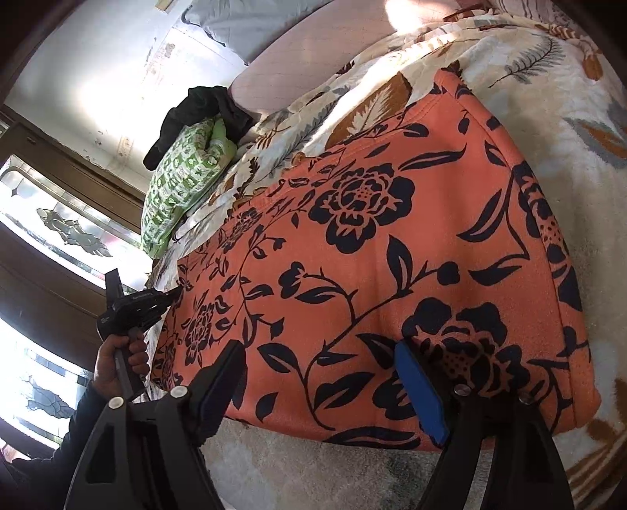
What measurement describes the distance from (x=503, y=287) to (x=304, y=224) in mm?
137

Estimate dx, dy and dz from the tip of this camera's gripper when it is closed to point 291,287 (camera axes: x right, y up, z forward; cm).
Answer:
(-1.9, 2.9, 3.0)

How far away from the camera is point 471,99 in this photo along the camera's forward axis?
9.8 cm

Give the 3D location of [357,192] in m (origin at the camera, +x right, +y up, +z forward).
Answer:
(0.027, 0.058, 0.157)

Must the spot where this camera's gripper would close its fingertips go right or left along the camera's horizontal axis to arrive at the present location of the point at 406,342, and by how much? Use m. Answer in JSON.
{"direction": "right", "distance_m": 0.037}

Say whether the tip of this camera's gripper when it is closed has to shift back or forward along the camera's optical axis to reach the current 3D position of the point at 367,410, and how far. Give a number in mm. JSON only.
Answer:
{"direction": "back", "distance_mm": 35}

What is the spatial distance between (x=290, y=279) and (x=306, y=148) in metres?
0.249

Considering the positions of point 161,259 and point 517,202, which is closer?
point 517,202

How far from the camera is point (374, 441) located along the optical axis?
8.6 centimetres

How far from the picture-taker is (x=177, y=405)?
6.2 centimetres

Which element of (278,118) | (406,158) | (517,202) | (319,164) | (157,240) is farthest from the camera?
(157,240)

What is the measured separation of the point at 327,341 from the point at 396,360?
0.127 feet

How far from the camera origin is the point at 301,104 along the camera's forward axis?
450mm

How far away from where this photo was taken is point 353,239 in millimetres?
143

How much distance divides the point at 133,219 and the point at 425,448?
1.455m

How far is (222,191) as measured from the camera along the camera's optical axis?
50.4cm

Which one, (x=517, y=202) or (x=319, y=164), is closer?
(x=517, y=202)

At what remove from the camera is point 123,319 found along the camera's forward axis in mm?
273

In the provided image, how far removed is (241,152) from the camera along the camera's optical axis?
0.562m

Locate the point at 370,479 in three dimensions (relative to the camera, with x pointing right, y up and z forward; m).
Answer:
(0.027, -0.105, 0.090)

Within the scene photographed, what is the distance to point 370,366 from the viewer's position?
0.103m

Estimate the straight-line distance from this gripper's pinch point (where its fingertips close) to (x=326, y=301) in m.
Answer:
0.024

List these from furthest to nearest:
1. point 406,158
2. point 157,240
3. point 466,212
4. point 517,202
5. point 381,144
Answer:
point 157,240 → point 381,144 → point 406,158 → point 466,212 → point 517,202

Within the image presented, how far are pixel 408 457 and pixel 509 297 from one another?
85mm

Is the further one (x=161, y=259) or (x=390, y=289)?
(x=161, y=259)

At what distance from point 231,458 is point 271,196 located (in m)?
0.274

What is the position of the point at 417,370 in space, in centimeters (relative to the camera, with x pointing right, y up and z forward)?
(3.7, -3.5, 8.1)
